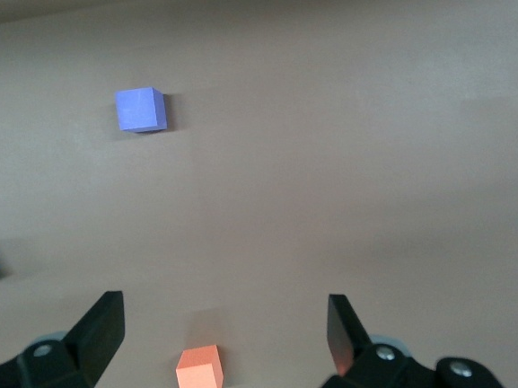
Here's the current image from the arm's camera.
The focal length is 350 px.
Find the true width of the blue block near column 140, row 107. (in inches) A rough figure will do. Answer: Around 3 inches
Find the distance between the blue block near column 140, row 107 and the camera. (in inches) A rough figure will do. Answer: Around 21 inches
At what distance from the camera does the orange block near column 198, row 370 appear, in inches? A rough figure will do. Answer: Around 22 inches
